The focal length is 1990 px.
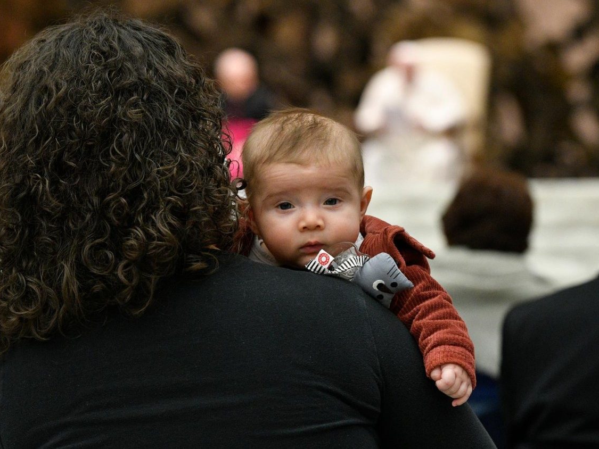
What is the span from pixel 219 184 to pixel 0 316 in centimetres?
43

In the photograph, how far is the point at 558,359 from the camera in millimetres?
5573

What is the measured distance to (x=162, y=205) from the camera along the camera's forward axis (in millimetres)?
3200

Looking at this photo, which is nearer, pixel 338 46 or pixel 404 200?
pixel 404 200

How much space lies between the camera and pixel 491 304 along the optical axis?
788 centimetres

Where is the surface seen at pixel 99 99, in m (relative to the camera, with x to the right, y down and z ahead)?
(-0.33, -0.20, 3.25)

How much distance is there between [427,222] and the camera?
58.5ft

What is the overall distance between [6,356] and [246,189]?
0.86 metres

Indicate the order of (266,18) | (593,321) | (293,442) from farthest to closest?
1. (266,18)
2. (593,321)
3. (293,442)

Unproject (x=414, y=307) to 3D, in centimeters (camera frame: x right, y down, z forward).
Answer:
(20, 15, 352)

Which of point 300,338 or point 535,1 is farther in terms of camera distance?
point 535,1

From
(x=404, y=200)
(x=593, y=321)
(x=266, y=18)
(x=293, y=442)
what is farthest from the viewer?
(x=266, y=18)

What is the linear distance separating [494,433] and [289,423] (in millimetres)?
4208

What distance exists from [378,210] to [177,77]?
1443 cm

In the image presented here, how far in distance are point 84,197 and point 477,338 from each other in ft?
15.1

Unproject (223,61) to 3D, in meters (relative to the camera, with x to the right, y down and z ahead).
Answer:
(-0.76, -1.64, 20.03)

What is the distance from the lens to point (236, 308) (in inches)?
128

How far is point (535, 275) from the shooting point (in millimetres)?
8139

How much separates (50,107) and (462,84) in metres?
19.9

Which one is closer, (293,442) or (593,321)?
(293,442)

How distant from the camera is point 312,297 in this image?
325 cm

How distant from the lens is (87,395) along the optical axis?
10.7 feet

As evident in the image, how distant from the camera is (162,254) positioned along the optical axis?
125 inches
